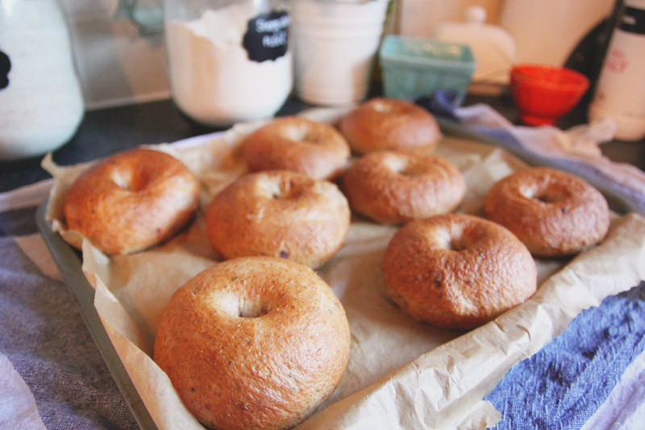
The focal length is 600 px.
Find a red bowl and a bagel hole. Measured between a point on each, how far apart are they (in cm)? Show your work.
Red bowl: at (546, 92), depth ≈ 62.8 cm
Bagel hole: at (546, 195), depth ≈ 49.2 cm
Gap in the image plane ≈ 12.3 cm
Depth gap = 62.8 - 49.2 = 13.6 cm
Straight-line distance = √(gap in the image plane² + depth gap²) = √(12.3² + 13.6²) = 18.3 cm
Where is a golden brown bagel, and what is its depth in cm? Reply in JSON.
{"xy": [457, 270], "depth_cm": 40.4}
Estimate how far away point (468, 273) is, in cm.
40.3
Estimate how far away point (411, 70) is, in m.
0.654
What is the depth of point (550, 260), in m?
0.463
